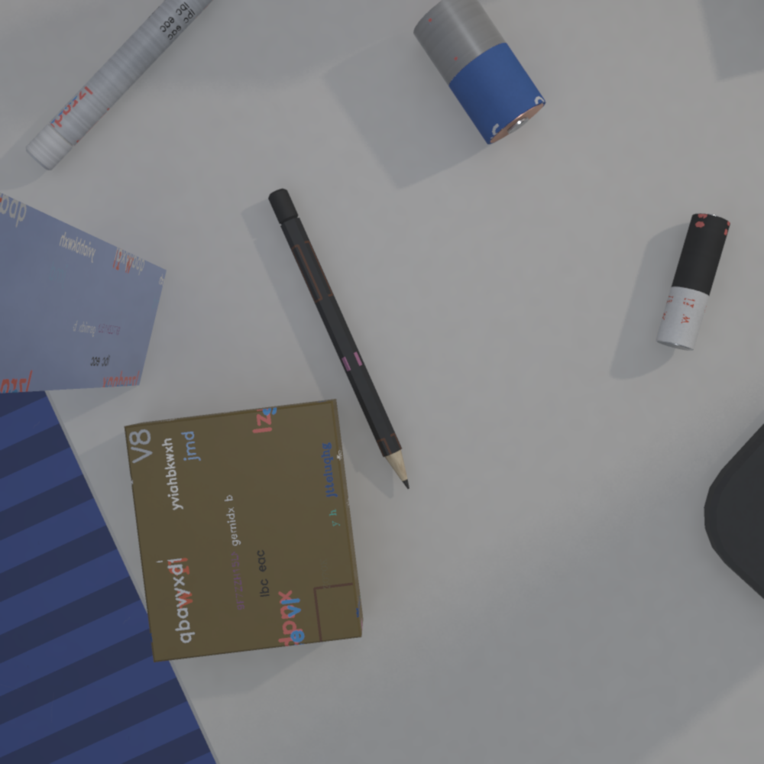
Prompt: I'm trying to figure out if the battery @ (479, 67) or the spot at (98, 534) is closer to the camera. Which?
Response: That would be the battery @ (479, 67).

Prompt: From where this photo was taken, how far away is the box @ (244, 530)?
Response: About 34.1 cm.

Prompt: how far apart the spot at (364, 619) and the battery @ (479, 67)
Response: They're about 21.1 cm apart.

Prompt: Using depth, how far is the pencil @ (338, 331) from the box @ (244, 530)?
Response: Somewhere around 8.2 cm.

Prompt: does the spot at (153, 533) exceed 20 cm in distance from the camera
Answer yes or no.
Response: Yes.

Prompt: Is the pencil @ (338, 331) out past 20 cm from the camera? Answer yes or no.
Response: Yes.

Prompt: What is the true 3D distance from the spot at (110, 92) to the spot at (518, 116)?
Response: approx 15.2 cm

